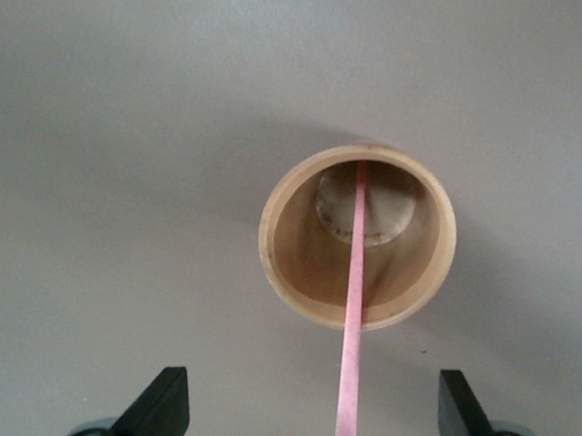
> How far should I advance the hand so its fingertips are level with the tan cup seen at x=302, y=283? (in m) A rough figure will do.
0.05 meters
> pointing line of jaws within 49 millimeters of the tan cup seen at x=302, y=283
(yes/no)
yes
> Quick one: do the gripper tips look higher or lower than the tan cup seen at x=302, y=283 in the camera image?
lower
